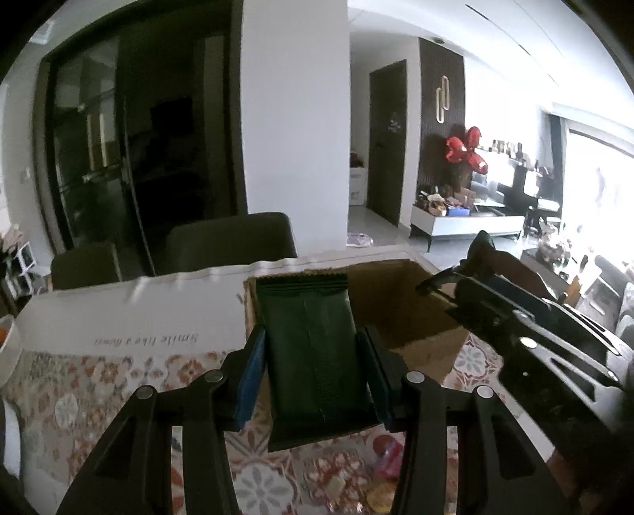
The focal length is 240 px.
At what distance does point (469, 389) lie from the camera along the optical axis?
0.29 m

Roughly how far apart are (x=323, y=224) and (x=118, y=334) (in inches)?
49.62

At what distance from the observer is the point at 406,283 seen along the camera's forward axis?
34.4 centimetres

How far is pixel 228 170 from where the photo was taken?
126.1 centimetres

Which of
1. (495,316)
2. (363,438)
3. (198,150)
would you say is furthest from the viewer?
(198,150)

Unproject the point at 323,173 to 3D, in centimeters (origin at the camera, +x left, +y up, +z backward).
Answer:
(-5.6, 54.6, -131.1)

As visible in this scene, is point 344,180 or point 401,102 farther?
point 401,102

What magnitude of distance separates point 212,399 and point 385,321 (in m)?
0.35

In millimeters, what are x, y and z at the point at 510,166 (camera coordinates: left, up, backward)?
(-2757, 1451, -2360)

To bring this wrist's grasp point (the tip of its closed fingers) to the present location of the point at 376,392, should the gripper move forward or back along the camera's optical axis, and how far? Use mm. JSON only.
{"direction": "back", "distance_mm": 50}

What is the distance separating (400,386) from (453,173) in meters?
2.89

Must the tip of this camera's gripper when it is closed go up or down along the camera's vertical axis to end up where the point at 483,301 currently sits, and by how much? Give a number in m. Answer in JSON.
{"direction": "up", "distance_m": 0.018}

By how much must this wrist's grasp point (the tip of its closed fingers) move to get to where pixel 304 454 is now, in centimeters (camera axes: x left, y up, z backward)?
(1.1, -18.8, -10.2)

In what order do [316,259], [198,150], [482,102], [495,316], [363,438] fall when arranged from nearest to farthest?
[495,316] → [363,438] → [316,259] → [198,150] → [482,102]

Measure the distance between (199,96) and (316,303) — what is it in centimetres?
155.0

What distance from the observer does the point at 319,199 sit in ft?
4.54

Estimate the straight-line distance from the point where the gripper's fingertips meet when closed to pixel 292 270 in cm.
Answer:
47.1

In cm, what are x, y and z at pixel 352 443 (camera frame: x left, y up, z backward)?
(-4.8, -21.5, -24.4)

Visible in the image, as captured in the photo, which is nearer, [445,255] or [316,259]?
[316,259]

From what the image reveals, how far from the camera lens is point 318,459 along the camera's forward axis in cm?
22.5

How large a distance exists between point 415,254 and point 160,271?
5.244 ft

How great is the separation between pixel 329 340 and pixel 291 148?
1.28 meters

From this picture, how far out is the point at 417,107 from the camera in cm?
194.3

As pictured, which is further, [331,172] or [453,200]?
[453,200]

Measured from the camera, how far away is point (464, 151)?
2.04 m

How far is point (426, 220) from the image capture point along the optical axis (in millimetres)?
2220

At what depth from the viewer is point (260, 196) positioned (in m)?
1.28
